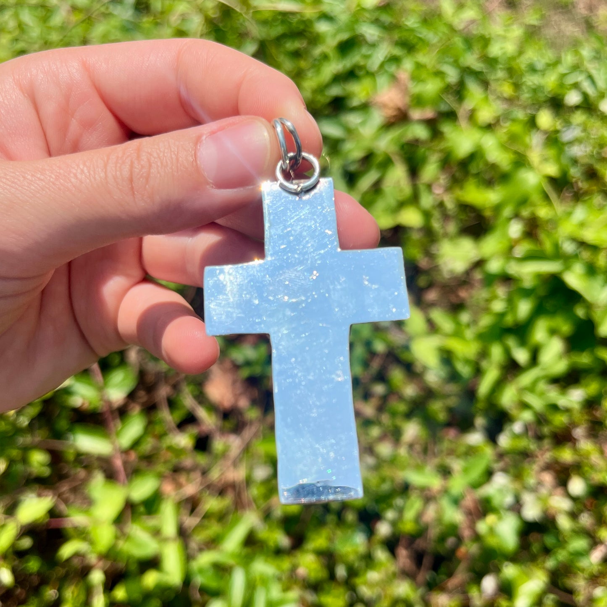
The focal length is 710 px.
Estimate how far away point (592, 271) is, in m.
0.208
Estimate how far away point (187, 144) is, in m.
0.150
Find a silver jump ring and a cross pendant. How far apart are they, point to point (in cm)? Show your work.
Silver jump ring: at (283, 144), depth ≈ 15.9 cm
Cross pendant: at (308, 332), depth ≈ 15.8 cm
Gap across the image ≈ 4.2 cm
Depth gap = 15.9 - 15.8 = 0.1 cm
Total distance = √(gap across the image² + depth gap²) = √(4.2² + 0.1²) = 4.2 cm
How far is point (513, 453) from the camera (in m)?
0.231
